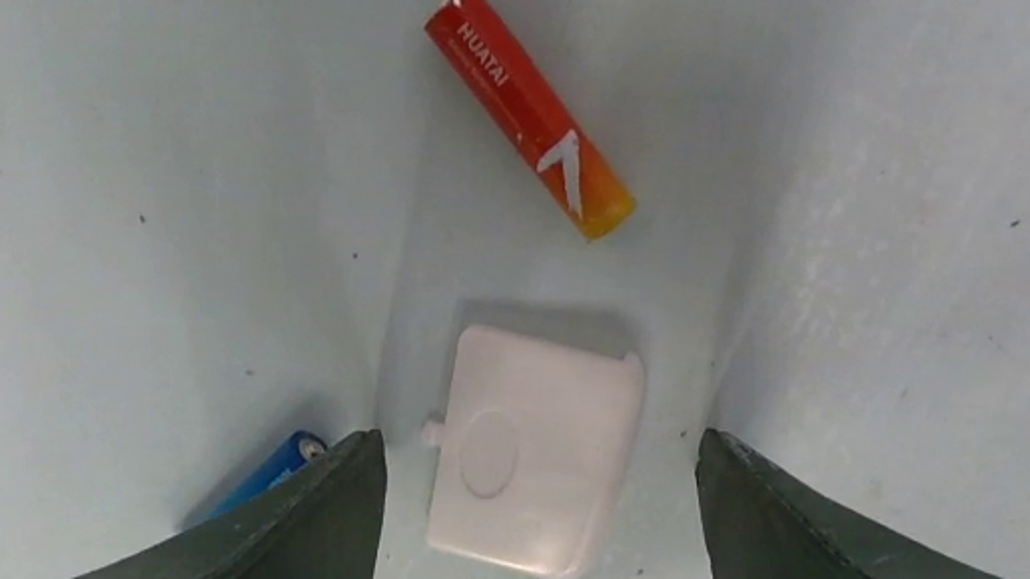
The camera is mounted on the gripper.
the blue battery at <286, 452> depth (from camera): 15.4 cm
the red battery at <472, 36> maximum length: 4.3 cm
